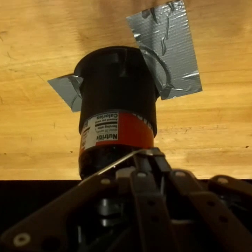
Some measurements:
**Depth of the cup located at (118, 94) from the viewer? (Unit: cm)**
24.8 cm.

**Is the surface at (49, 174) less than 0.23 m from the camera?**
No.

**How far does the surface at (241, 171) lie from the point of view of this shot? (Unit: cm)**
52.4 cm.

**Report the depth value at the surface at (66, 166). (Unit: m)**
0.537 m.

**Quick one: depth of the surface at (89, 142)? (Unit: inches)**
9.1 in.

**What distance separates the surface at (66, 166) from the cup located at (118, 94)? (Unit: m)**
0.334 m.

